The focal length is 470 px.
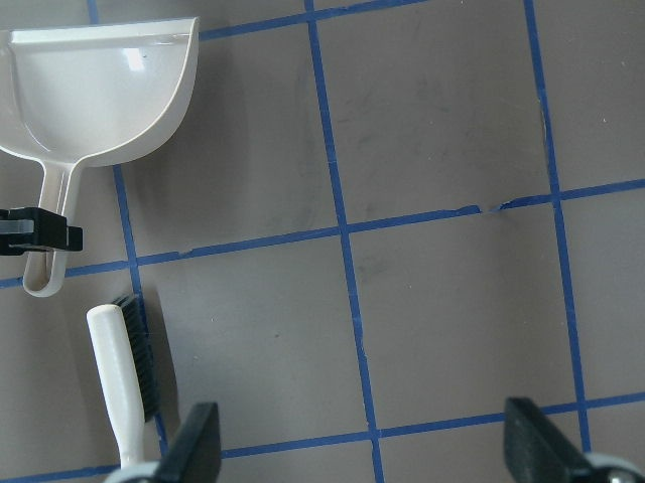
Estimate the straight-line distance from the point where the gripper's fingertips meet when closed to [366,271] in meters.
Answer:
0.37

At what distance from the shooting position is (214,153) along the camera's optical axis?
0.52 m

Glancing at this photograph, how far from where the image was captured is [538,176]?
0.51 metres

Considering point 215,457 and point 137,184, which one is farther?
point 137,184

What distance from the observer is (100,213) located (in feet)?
1.74

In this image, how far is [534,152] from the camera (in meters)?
0.51

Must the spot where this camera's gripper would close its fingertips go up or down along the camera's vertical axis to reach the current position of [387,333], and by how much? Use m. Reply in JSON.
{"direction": "down", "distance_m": 0.049}

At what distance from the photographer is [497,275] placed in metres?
0.52

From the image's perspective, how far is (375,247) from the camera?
52.5 cm

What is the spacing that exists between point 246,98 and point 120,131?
0.15 meters

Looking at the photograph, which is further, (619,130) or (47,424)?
(47,424)

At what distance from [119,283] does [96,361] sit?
0.321ft

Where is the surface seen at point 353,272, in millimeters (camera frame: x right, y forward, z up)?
(28, 527, -39)

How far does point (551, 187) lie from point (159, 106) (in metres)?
0.45

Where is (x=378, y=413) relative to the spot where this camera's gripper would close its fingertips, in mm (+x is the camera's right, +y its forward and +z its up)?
(47, 376, -141)

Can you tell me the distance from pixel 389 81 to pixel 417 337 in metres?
0.29

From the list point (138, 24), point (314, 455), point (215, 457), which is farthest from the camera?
point (314, 455)

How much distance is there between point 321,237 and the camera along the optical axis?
1.726ft

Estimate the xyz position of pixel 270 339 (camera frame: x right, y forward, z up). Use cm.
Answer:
(-6.6, 53.5, -11.7)

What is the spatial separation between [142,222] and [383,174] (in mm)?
279

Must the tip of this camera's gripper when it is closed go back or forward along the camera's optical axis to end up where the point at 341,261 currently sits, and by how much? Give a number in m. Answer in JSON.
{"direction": "forward", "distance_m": 0.367}

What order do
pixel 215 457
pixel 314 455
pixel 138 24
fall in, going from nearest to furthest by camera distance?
pixel 215 457 → pixel 138 24 → pixel 314 455

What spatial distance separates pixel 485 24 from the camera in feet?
1.66

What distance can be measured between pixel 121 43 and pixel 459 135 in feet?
1.27

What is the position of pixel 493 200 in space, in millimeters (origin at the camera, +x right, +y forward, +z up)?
(183, 517, 42)

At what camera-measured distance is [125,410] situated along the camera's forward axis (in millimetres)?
490
